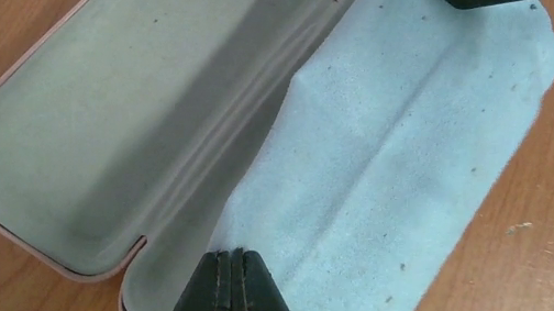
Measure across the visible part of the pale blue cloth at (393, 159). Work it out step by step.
Actual size ≈ 6.6 cm
Edge pixels: (287, 92), (475, 212)
Size in pixels = √((475 - 287)² + (212 - 92)²) = 223 px
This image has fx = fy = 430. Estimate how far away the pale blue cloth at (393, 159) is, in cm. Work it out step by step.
Distance = focal length × actual size / size in pixels = 430 × 6.6 / 223 = 12.7 cm
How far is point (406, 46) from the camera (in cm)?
12.3
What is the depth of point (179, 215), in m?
0.154
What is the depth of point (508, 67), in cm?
12.7
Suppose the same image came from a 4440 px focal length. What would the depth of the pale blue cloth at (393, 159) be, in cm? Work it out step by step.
Distance = focal length × actual size / size in pixels = 4440 × 6.6 / 223 = 131.4 cm
